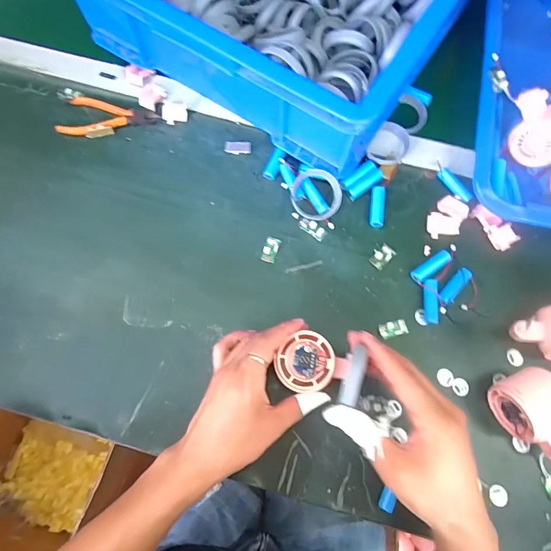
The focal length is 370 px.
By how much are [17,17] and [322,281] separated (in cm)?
73.2

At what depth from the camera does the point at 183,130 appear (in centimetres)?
47.4

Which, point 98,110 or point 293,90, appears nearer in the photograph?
point 293,90

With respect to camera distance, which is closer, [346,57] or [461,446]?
[461,446]

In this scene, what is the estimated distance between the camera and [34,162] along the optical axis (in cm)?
44.4

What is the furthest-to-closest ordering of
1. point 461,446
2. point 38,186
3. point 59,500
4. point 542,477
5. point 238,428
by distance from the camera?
point 59,500 > point 38,186 > point 542,477 > point 238,428 > point 461,446

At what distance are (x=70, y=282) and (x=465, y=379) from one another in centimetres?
44.5

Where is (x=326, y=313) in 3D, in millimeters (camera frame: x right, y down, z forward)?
(57, 43, 421)

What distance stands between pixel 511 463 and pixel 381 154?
0.366 m

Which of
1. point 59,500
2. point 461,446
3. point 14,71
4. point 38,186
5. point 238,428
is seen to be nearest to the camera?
point 461,446

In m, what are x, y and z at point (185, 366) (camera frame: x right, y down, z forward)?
(-0.095, 0.095, 0.390)

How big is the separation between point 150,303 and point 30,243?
0.154m

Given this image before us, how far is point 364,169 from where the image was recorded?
0.454m

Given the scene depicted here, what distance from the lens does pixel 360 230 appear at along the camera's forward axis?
44.4 cm

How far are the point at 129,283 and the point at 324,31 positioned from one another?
1.168ft

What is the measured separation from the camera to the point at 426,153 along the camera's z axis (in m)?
0.465

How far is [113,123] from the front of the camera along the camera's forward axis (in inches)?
18.18

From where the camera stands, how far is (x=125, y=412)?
1.246 ft

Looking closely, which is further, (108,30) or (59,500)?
(59,500)

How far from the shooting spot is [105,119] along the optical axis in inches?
18.50

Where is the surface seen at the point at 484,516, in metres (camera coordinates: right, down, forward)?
(0.161, 0.187, 0.288)

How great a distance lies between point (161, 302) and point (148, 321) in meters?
0.025

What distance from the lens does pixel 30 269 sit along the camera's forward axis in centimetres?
41.8
